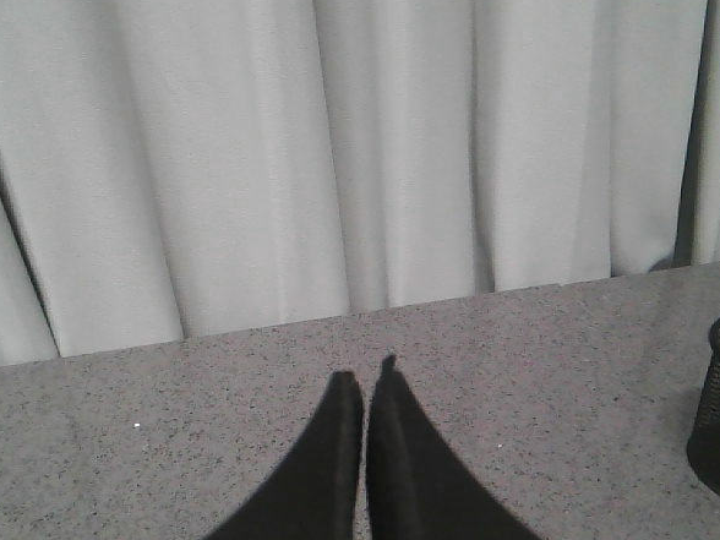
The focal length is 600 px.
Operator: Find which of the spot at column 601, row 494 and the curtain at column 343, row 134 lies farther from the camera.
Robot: curtain at column 343, row 134
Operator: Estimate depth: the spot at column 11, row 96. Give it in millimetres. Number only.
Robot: 439
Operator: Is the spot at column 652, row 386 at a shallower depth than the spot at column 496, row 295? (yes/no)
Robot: yes
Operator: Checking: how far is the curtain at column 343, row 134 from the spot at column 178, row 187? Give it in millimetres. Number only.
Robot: 154
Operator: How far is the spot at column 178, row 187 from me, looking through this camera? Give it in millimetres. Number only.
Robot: 536
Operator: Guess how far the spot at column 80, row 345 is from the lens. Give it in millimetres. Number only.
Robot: 548
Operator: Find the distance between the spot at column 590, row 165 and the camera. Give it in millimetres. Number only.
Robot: 576
